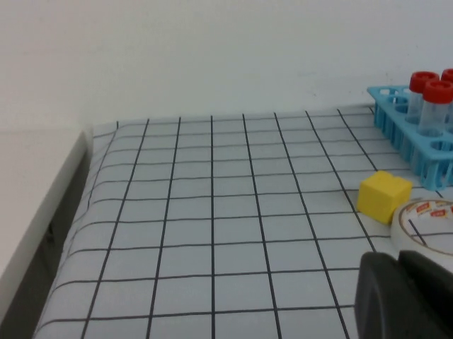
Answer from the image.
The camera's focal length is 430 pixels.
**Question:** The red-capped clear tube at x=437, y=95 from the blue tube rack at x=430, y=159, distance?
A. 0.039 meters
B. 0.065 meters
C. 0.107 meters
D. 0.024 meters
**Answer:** B.

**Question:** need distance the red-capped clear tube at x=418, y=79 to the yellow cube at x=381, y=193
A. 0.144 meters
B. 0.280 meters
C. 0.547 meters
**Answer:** A.

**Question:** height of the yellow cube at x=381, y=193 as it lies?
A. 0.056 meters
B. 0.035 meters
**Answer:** B.

